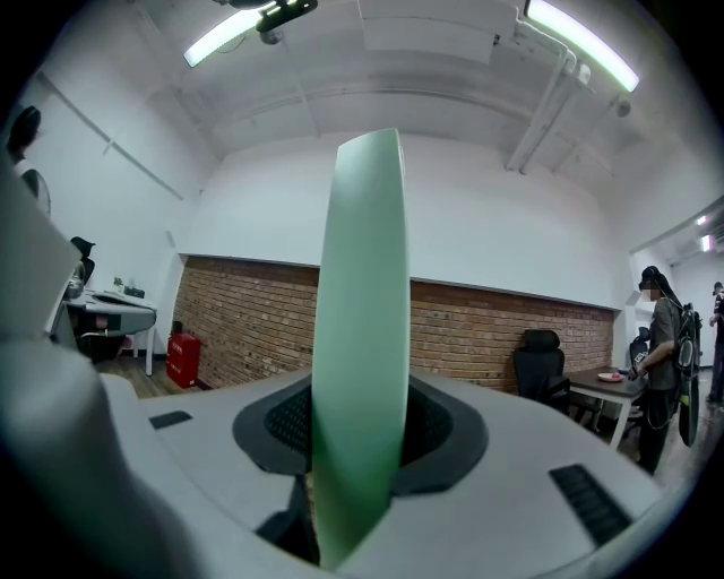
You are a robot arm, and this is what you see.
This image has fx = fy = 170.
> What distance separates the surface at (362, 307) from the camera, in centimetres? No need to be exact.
Roughly 9 cm.
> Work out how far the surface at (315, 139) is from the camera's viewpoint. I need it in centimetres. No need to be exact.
Roughly 153 cm.
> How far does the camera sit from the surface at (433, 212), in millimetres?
Roughly 1192 mm.
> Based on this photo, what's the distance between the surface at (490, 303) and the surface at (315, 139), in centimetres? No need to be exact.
Roughly 236 cm.
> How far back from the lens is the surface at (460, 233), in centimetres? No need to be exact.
Roughly 114 cm.
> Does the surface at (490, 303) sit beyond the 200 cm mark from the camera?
No.
